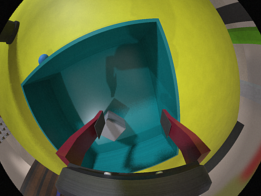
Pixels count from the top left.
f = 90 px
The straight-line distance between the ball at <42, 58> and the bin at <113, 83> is 164 mm.
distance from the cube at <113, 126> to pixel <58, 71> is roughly 149 mm
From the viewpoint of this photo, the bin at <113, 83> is 166 mm away.
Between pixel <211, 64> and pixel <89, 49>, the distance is 334 mm.
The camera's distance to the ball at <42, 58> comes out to 104 mm.
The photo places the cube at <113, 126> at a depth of 149 mm.
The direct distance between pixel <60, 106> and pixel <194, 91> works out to 340 mm.
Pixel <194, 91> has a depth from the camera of 206 mm.
